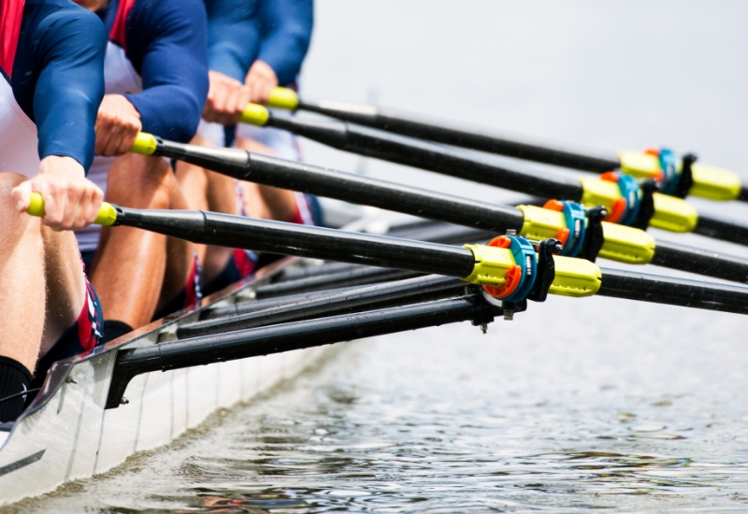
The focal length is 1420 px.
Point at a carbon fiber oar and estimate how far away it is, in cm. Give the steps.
Pixel: (528, 148)
Endpoints: (270, 99), (745, 189)
Apparent span = sqrt((745 - 270)^2 + (189 - 99)^2) = 483 px
Physical span: about 111.6 cm
Depth = focal length * physical span / apparent span = 1420 * 111.6 / 483 = 328.1 cm
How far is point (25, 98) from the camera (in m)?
2.146
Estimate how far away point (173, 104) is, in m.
2.517
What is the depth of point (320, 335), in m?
2.050
